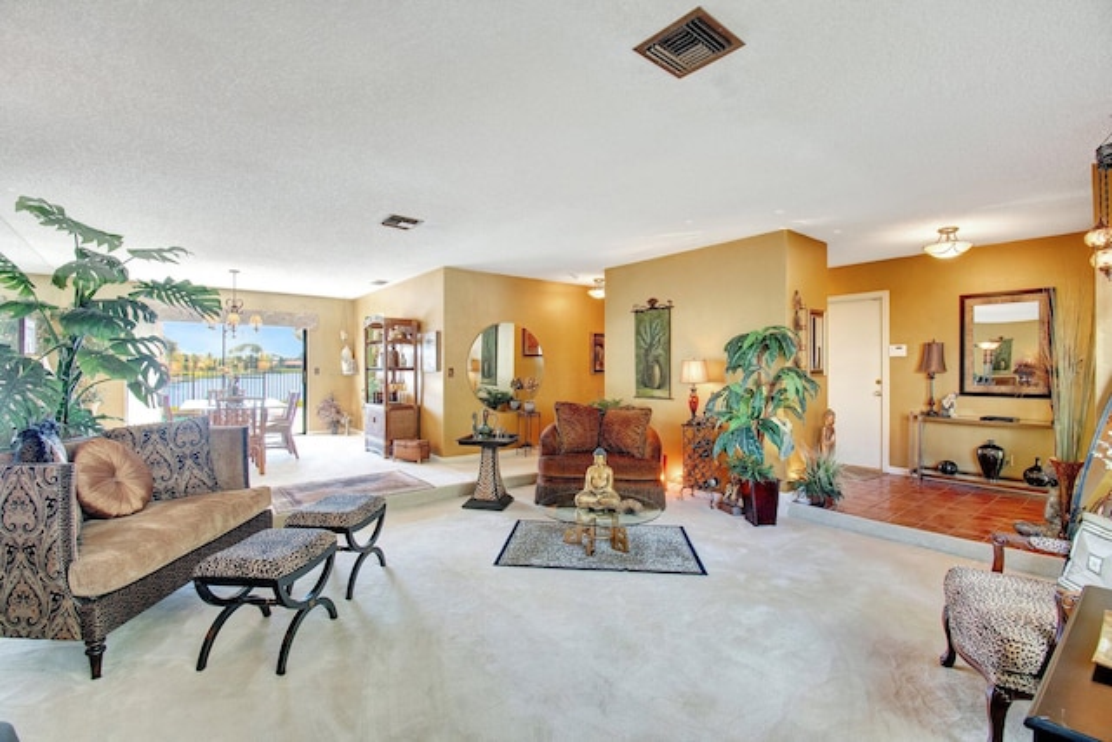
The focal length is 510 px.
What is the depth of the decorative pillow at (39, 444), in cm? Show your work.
Edge pixels: (11, 445), (64, 445)
True size ≈ 26.4 cm
Size in the image = 64 - 11 = 53 px
Depth = focal length · true size / size in the image = 510 · 26.4 / 53 = 254.0 cm
